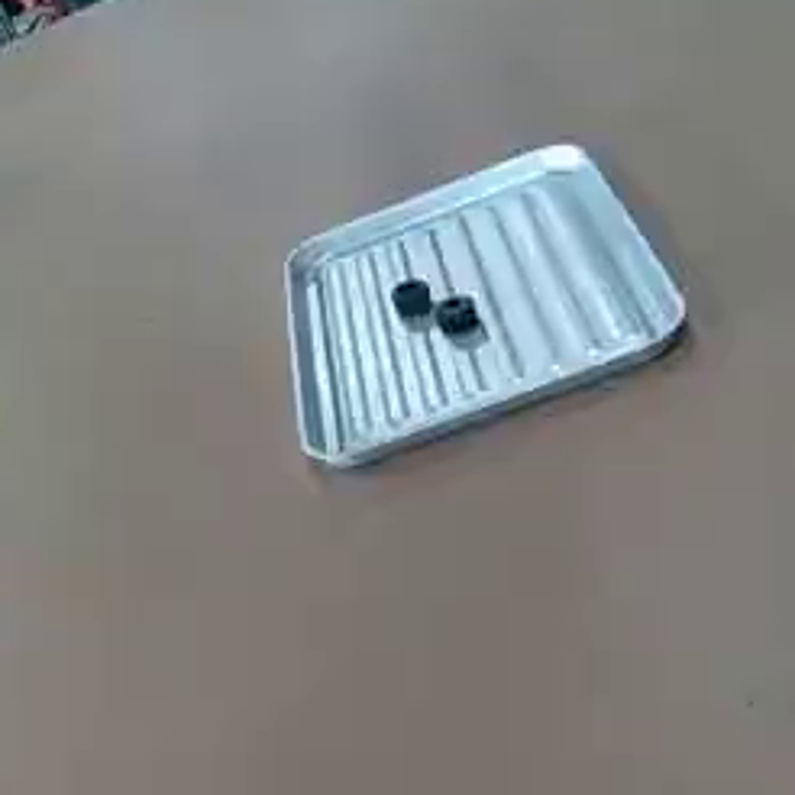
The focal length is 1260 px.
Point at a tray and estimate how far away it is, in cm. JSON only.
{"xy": [528, 237], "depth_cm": 72.4}
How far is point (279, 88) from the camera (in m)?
1.109
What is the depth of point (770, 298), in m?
0.595
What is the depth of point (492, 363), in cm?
63.7
